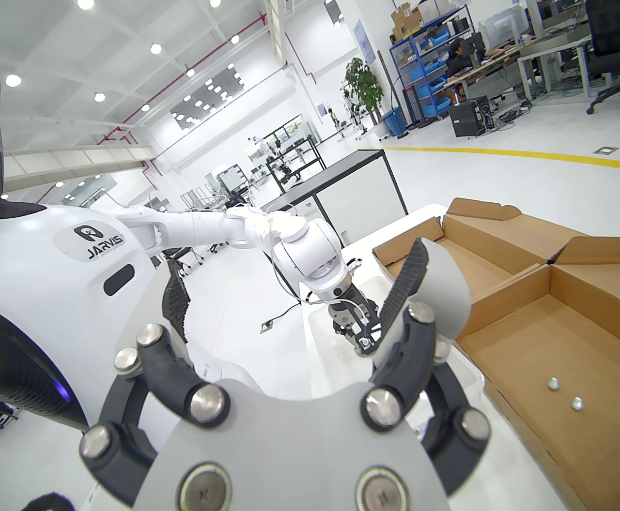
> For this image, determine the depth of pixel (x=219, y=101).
593.9 cm
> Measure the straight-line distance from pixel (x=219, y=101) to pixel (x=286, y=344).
647.3 cm
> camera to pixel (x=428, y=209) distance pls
85.8 cm
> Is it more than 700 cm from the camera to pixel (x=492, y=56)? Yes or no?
no
